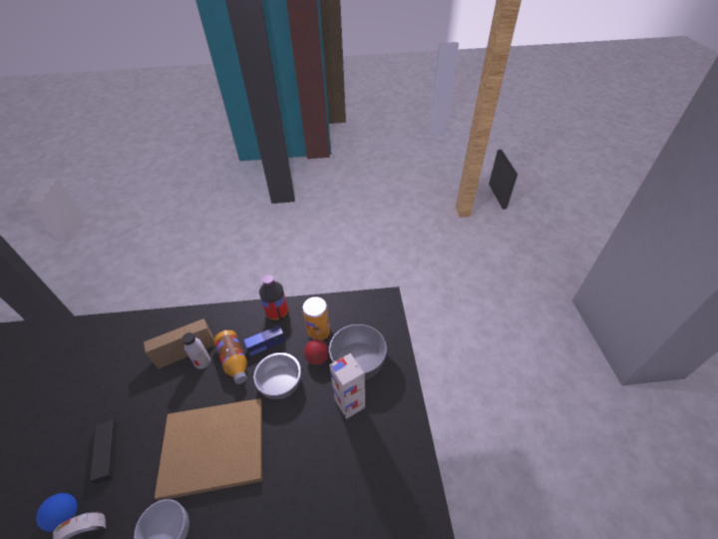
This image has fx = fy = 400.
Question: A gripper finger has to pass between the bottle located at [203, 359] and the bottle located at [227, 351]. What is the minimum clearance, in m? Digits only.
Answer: 0.026

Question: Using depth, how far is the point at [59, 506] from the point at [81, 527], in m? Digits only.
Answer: 0.085

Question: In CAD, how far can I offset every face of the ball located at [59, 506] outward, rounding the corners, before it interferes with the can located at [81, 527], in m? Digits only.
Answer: 0.013

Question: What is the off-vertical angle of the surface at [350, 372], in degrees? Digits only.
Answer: 89

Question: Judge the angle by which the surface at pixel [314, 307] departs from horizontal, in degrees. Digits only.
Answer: 0

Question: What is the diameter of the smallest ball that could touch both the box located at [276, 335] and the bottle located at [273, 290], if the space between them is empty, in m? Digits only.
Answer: 0.042

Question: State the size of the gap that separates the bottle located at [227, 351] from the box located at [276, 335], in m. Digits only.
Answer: 0.013

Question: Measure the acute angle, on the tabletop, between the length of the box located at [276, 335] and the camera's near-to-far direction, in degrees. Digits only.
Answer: 64

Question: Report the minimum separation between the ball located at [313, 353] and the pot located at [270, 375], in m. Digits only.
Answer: 0.026

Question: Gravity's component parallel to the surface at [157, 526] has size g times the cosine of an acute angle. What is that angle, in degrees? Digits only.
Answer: 90

